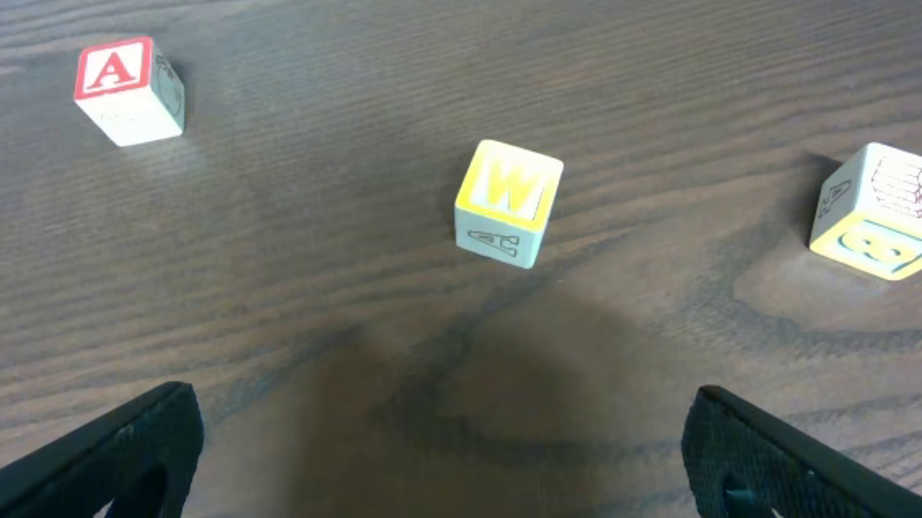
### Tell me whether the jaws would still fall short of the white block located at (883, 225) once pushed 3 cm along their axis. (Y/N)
Y

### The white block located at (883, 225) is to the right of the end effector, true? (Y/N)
Y

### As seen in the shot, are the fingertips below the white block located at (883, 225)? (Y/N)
Y

